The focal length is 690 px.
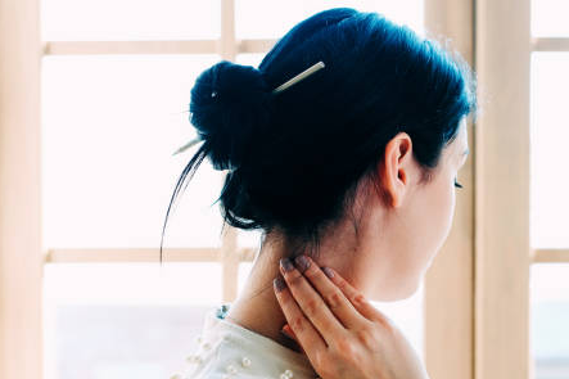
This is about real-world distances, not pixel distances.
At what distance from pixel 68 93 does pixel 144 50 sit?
16 centimetres

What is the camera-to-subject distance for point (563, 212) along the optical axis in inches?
47.3

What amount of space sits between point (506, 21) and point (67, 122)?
790 millimetres

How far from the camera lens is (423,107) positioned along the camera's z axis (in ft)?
2.44

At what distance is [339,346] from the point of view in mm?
688

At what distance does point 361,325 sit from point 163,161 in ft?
2.15

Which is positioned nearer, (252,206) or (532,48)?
(252,206)

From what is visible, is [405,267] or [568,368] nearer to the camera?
[405,267]

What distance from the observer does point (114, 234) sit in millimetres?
1256

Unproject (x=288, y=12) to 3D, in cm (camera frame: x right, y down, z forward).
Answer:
(1, -31, 123)

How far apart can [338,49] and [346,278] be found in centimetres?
25

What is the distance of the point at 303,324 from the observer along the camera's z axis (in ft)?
2.31

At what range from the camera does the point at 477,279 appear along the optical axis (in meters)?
1.18

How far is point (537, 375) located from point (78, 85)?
38.5 inches

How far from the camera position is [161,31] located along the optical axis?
1.24 metres

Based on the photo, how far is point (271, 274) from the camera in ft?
2.48

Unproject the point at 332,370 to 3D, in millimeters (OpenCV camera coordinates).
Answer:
(48, 183, 689)

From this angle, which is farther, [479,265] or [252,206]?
[479,265]

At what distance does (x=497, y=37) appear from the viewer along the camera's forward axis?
117 centimetres

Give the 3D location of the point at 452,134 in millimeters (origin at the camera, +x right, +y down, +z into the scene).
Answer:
(193, -63, 783)

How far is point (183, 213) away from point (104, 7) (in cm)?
39
